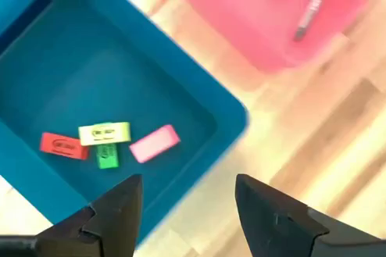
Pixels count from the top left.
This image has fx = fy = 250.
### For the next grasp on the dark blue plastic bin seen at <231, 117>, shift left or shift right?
Right.

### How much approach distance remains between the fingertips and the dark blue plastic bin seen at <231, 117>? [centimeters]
~14.9cm.

